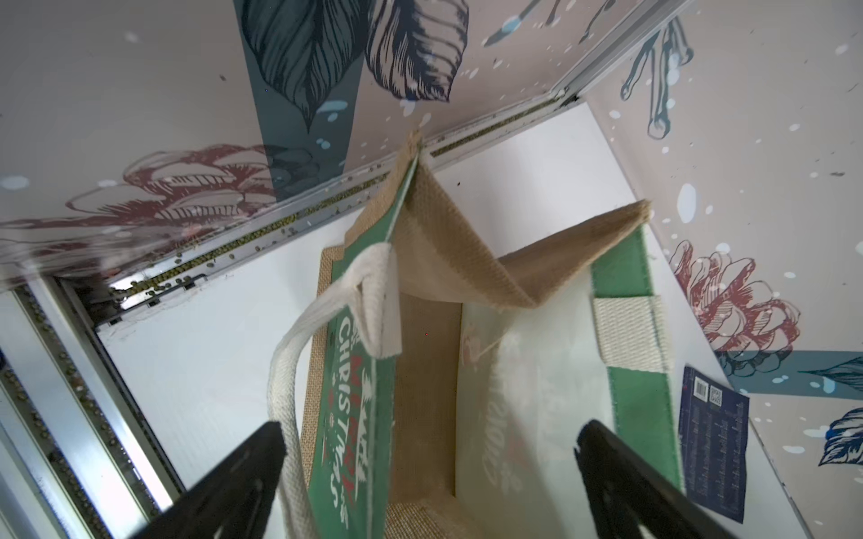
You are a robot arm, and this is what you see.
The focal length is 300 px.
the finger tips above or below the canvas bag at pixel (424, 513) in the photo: Above.
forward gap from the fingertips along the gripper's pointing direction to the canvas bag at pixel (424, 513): 0.066m.
